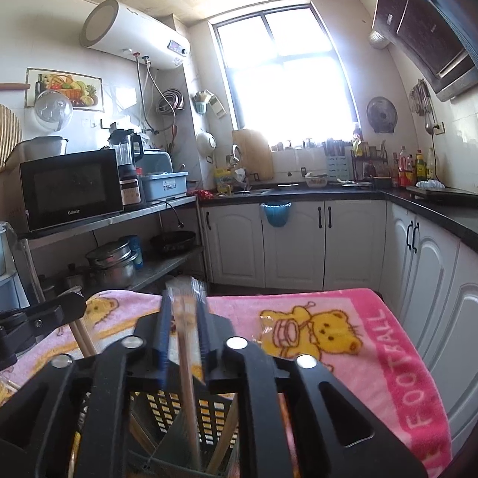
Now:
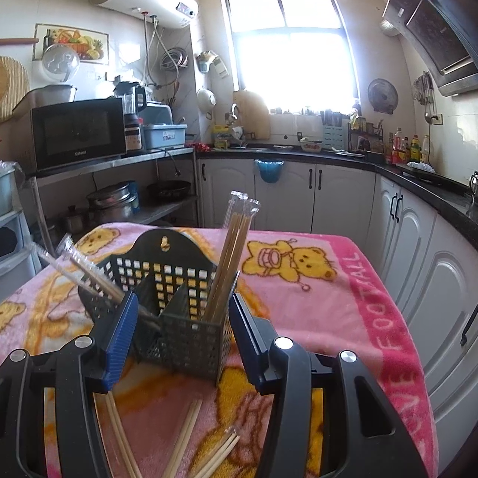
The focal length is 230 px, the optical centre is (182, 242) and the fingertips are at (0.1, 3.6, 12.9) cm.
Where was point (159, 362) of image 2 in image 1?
[156, 476]
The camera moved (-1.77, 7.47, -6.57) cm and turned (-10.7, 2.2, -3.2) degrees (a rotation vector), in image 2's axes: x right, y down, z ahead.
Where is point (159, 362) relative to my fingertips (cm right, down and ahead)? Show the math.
In image 1: (156, 476)
Lens distortion: too large to triangulate
Depth by eye ≈ 26.1 cm
Right of the camera ≈ -2.9 cm
Down from the camera ≈ 15.3 cm
From the fingertips = (right, down, depth) − fingertips = (-2.9, 15.3, 26.1) − (0.1, 3.6, 12.9) = (-3.0, 11.7, 13.2) cm
Between the fingers? no
